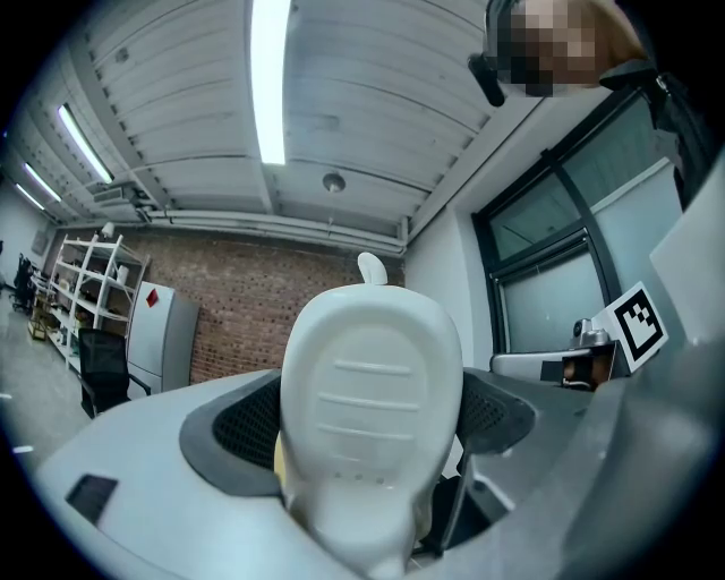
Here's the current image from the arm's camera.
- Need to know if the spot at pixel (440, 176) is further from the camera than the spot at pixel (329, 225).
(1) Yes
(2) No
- (2)
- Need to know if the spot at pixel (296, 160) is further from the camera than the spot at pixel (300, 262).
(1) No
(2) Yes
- (1)
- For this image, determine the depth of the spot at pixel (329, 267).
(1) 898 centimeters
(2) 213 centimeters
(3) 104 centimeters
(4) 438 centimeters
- (2)
